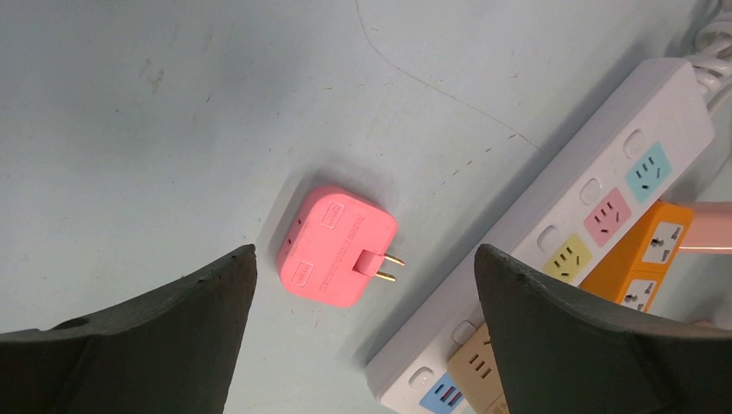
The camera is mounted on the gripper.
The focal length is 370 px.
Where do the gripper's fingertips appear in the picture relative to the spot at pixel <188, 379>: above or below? Above.
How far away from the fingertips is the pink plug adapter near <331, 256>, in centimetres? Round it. Roughly 6 centimetres.
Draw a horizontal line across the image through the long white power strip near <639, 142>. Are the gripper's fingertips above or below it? Below.
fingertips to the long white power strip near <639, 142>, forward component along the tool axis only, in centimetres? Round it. Roughly 11 centimetres.
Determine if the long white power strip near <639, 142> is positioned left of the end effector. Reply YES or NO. NO.
